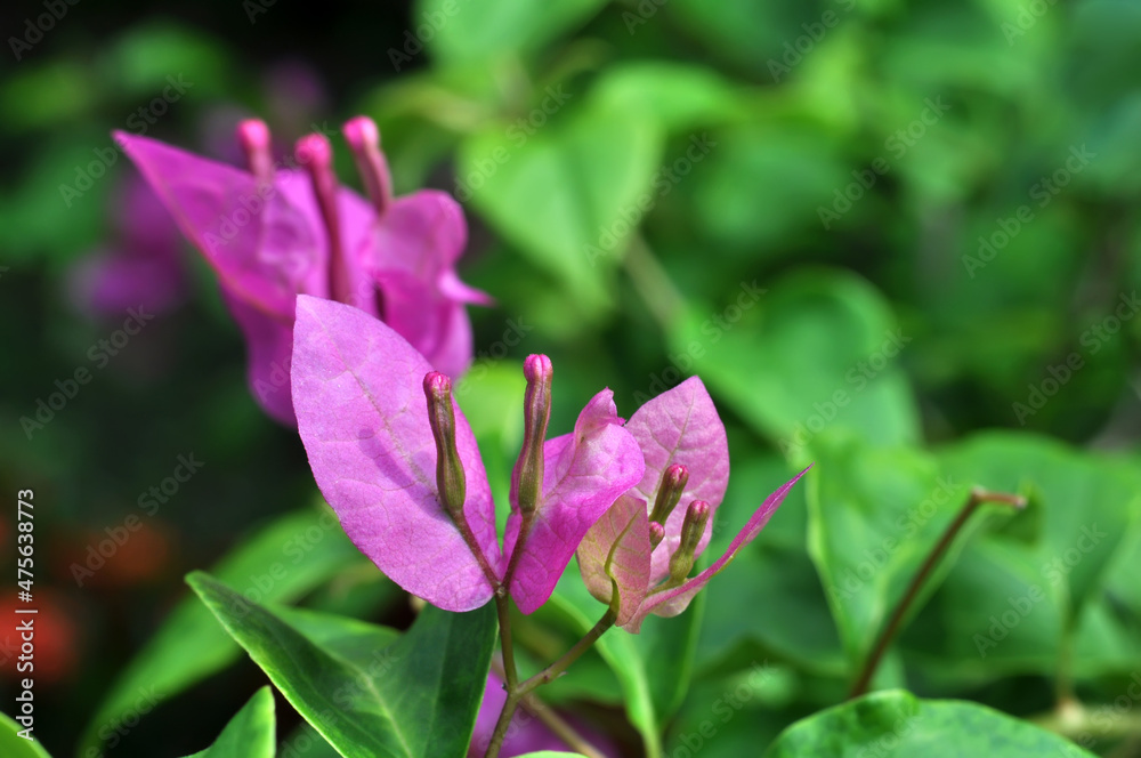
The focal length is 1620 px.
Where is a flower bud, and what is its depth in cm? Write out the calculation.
Pixel: (329, 211)
Edges: (313, 134), (345, 303)
Size in the image = √((345 − 313)² + (303 − 134)²) = 172 px
Real size ≈ 1.8 cm
Distance = focal length × real size ÷ size in the image = 1620 × 1.8 ÷ 172 = 17.0 cm
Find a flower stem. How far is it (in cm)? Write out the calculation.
Pixel: (923, 577)
Edges: (848, 695), (989, 492)
Size in the image = √((989 − 848)² + (695 − 492)²) = 247 px
Real size ≈ 2.8 cm
Distance = focal length × real size ÷ size in the image = 1620 × 2.8 ÷ 247 = 18.4 cm
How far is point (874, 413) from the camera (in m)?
0.275
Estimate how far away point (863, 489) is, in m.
0.212
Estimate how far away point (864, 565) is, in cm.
20.1
